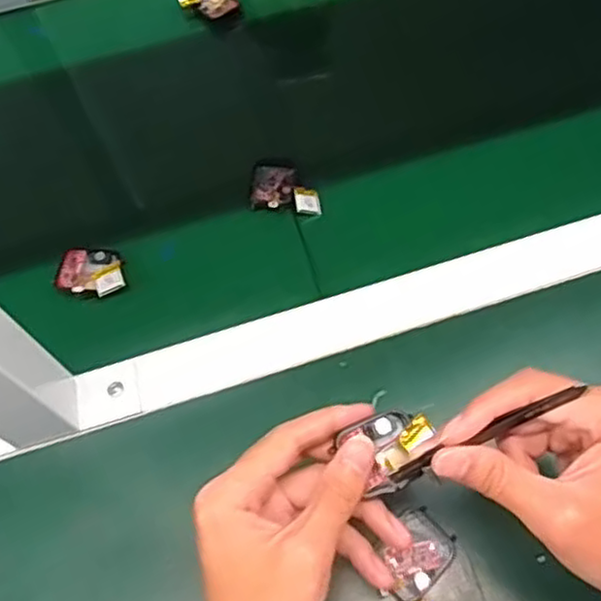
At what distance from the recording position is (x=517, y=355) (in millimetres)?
464

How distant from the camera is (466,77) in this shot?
815 mm

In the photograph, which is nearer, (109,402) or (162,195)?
(109,402)

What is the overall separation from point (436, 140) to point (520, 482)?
634 mm

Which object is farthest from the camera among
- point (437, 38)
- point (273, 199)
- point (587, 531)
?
point (437, 38)

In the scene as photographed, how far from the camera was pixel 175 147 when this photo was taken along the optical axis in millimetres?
929

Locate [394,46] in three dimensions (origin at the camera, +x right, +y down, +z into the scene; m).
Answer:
(0.120, -0.324, 0.839)

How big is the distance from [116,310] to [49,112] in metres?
0.338

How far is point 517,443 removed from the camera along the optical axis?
1.151ft

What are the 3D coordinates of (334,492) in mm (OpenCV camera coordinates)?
(17, 91, 339)

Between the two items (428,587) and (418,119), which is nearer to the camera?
(428,587)

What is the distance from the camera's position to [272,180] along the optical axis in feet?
1.741

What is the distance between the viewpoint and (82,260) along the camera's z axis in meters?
0.512

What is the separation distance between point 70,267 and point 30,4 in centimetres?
31.4

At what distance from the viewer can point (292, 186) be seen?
20.56 inches

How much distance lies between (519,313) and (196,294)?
0.761ft

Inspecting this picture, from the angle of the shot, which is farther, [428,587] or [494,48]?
[494,48]

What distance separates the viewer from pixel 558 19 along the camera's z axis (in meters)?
0.717

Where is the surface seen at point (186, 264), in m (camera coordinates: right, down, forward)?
(-0.084, -0.028, 0.516)

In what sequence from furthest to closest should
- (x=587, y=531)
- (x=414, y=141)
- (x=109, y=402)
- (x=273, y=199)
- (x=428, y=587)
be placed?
(x=414, y=141), (x=273, y=199), (x=109, y=402), (x=428, y=587), (x=587, y=531)

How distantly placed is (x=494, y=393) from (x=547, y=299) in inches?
6.44

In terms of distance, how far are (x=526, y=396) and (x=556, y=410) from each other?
16 millimetres

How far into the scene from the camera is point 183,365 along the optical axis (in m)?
0.479
